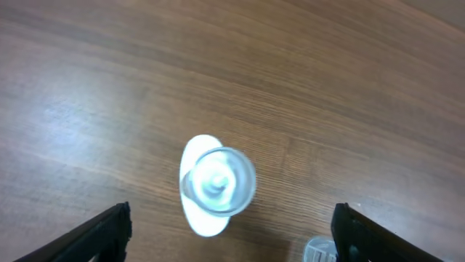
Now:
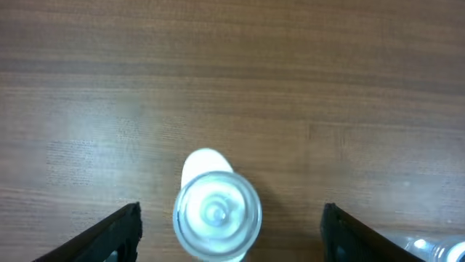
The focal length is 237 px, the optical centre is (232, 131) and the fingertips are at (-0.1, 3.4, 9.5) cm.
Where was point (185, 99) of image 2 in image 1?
[186, 91]
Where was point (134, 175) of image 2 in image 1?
[125, 149]
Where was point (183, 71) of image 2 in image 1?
[189, 65]
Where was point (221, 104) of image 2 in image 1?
[217, 103]
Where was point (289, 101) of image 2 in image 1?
[277, 114]
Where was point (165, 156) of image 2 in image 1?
[157, 138]
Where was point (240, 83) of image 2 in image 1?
[237, 88]
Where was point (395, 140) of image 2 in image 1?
[357, 165]
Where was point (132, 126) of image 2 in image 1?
[132, 104]
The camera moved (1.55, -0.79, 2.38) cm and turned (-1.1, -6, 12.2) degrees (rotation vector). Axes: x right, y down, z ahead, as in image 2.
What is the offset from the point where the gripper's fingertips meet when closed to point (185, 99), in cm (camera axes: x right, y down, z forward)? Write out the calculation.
In image 1: (186, 91)
Lens distortion: small
Corrected for the turn = (186, 91) rotated by (1.1, 6, -12.2) degrees = (203, 95)
Parallax in x = 203 - 185 = 18 px
Pixels from centre = 203 - 232 = -29 px
Depth = (focal length * move right - pixels from centre * move ahead) / parallax = (237 * 1.55 - (-29) * 2.38) / 18 = (367.35 - (-69.02)) / 18 = 436.37 / 18 = 24.2 cm
Right of the camera = (x - centre x) * depth / focal length = (185 - 232) * 24.2 / 237 = -4.8 cm
Down from the camera = (y - centre y) * depth / focal length = (99 - 131) * 24.2 / 237 = -3.3 cm
Offset = (right, down, depth) - fingertips = (-4.8, -3.3, 24.2) - (-0.1, 3.4, 9.5) = (-4.7, -6.7, 14.7) cm
Is that point where the fingertips would close? no
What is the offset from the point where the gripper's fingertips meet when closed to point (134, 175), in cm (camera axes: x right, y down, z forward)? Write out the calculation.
In image 1: (125, 149)
Lens distortion: small
Corrected for the turn = (125, 149) rotated by (1.1, 6, -12.2) degrees = (159, 163)
Parallax in x = 159 - 134 = 25 px
Pixels from centre = 159 - 232 = -73 px
Depth = (focal length * move right - pixels from centre * move ahead) / parallax = (237 * 1.55 - (-73) * 2.38) / 25 = (367.35 - (-173.74)) / 25 = 541.09 / 25 = 21.6 cm
Right of the camera = (x - centre x) * depth / focal length = (134 - 232) * 21.6 / 237 = -8.9 cm
Down from the camera = (y - centre y) * depth / focal length = (175 - 131) * 21.6 / 237 = 4.0 cm
Offset = (right, down, depth) - fingertips = (-8.9, 4.0, 21.6) - (-0.1, 3.4, 9.5) = (-8.8, 0.6, 12.1) cm
Is that point where the fingertips would close? no
